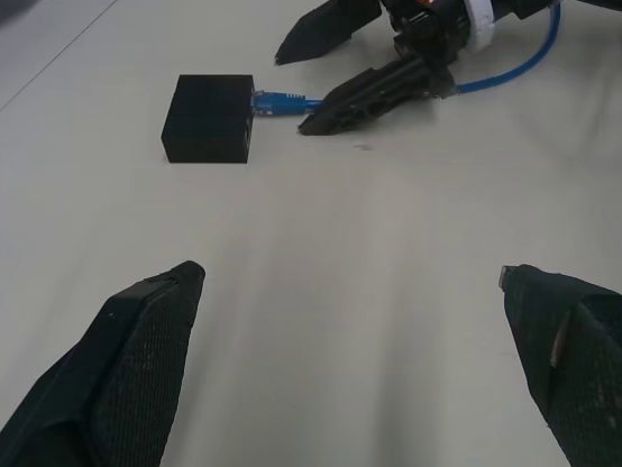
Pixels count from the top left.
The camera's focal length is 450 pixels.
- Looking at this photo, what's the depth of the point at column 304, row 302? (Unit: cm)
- 19.5cm
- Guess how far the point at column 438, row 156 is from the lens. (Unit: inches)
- 9.5in
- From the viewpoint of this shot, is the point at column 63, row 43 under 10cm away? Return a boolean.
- false
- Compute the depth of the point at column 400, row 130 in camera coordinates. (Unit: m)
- 0.254m
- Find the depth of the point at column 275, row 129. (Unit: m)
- 0.257m
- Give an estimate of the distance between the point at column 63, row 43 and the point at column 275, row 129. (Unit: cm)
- 19.0cm
